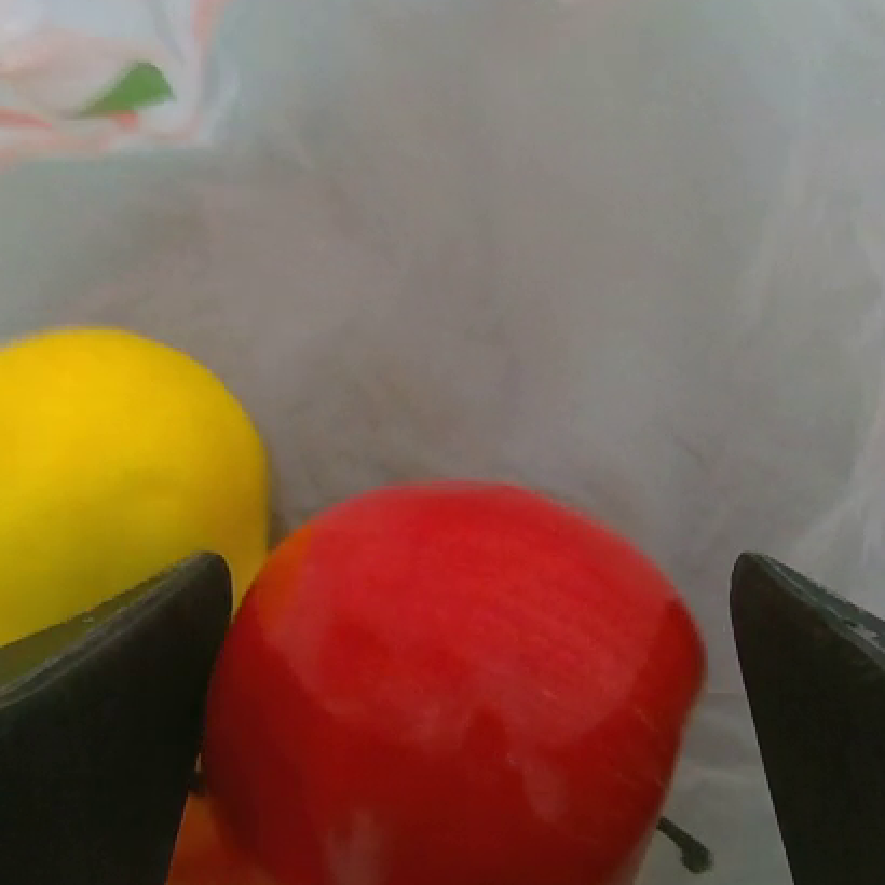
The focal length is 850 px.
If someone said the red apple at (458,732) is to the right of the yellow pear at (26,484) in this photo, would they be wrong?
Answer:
no
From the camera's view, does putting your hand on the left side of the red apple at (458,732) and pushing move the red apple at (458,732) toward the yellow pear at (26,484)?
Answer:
no
